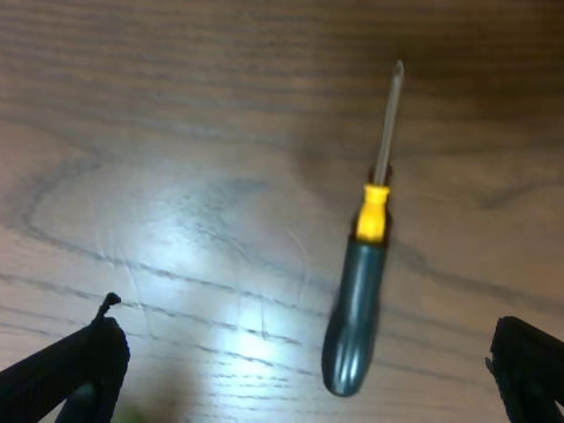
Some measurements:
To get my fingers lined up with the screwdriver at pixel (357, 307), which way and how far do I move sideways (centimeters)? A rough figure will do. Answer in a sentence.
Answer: Measured left/right from the fingertips, the screwdriver at pixel (357, 307) sits 2 centimeters to the right.
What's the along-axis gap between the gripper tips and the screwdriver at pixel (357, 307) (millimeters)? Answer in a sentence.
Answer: Ignoring sideways offset, the screwdriver at pixel (357, 307) is ahead of the fingertips along the approach axis by 62 millimeters.
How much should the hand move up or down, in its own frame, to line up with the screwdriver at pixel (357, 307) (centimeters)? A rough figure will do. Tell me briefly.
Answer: It's 4 centimeters down in the gripper's frame.
